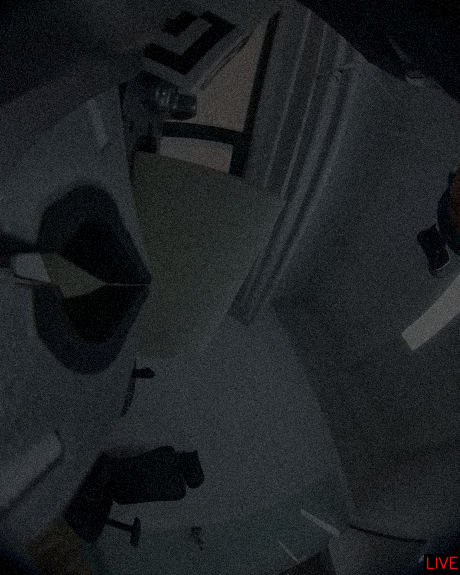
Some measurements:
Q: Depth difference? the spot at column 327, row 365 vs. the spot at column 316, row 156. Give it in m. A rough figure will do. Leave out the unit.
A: 1.0
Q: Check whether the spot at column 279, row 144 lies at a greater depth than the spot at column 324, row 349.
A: No
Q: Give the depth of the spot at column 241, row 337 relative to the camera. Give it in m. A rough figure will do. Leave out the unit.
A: 1.9
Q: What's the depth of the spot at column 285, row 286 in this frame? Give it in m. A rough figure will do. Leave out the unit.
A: 2.4
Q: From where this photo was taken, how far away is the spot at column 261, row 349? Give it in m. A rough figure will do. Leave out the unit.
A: 1.9
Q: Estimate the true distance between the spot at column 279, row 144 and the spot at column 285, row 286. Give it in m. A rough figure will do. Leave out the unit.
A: 1.9
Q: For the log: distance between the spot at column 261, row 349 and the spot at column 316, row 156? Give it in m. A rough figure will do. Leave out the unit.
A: 2.0
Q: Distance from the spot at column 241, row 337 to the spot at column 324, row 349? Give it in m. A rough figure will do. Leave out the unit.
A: 1.3
